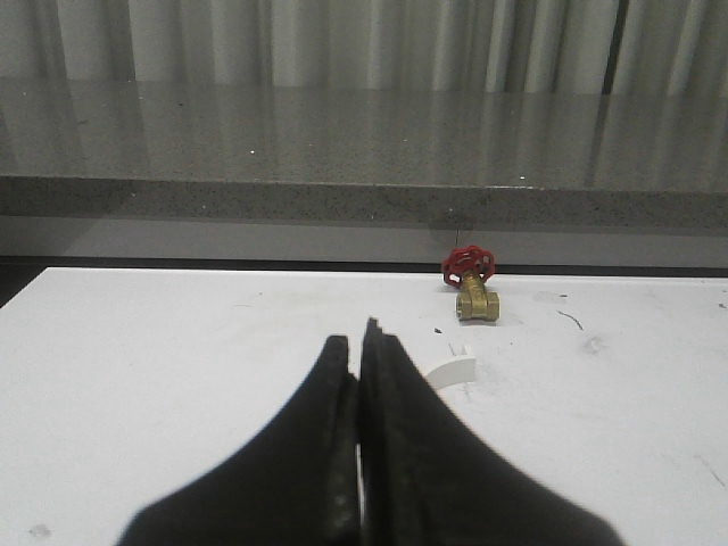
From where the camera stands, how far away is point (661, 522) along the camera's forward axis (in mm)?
309

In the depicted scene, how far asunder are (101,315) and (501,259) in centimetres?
38.7

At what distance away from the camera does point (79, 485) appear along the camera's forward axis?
0.321 meters

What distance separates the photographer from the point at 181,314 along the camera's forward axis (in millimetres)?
495

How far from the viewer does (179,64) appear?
3.615 ft

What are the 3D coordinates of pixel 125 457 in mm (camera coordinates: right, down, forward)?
(-145, 127, 341)

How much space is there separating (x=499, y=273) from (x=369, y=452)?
1.687 feet

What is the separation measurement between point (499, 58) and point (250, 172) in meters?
0.751

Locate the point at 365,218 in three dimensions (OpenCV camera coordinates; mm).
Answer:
(1, -29, 564)

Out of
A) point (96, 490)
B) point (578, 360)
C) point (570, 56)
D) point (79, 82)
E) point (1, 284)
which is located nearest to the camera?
point (96, 490)

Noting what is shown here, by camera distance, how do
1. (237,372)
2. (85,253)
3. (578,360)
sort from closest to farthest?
1. (237,372)
2. (578,360)
3. (85,253)

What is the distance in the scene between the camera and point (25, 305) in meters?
0.500

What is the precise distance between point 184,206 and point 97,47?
2.339 ft

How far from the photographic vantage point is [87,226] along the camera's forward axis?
1.857 feet

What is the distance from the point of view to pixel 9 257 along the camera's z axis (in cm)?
58.2

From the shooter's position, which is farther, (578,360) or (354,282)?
(354,282)

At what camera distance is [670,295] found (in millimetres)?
552

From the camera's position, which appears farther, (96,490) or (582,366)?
(582,366)

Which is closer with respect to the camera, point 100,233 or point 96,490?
point 96,490

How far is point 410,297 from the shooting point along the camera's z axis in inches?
21.09

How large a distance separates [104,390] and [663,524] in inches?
14.32

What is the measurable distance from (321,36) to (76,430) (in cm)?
97.4

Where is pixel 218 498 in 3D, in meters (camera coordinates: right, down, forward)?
(-0.016, 0.028, 0.062)
